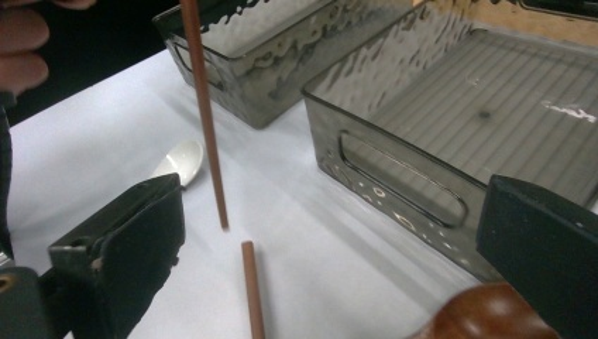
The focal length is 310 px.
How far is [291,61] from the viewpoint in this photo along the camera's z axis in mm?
272

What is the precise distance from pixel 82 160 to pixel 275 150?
20.3 centimetres

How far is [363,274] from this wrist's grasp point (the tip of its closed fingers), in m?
0.103

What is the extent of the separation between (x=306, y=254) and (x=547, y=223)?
15.3cm

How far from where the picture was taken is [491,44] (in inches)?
12.40

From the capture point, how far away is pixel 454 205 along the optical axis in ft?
0.508

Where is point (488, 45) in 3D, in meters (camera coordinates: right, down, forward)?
(0.197, -0.127, 0.315)

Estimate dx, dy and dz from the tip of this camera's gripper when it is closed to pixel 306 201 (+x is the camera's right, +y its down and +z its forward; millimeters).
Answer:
(-3, 18, 120)

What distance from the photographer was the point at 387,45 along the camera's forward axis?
24.2cm

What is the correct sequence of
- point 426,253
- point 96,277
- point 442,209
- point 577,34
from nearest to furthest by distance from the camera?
1. point 96,277
2. point 442,209
3. point 426,253
4. point 577,34

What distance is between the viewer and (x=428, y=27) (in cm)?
27.0

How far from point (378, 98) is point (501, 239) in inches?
8.25

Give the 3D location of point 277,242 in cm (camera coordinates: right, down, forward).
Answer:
(-1.5, 5.1, 21.5)

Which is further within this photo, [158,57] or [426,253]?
[158,57]

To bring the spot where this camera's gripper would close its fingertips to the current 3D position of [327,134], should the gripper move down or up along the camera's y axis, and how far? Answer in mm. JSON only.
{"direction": "up", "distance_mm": 29}

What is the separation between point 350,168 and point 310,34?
137 millimetres

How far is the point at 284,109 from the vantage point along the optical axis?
29.8cm

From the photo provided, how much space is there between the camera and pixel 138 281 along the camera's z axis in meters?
0.067

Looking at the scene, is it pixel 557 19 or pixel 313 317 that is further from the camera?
pixel 557 19

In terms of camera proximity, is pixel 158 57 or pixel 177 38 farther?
pixel 158 57

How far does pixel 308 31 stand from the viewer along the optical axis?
0.269 m

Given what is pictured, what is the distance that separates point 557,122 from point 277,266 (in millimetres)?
242

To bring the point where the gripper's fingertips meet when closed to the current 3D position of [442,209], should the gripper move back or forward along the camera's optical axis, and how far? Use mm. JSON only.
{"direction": "forward", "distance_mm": 56}

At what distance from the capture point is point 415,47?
0.273 metres

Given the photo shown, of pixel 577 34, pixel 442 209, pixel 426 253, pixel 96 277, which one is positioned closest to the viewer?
pixel 96 277

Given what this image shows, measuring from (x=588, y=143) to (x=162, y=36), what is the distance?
389mm

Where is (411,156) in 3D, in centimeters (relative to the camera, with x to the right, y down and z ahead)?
(5.6, -0.6, 15.4)
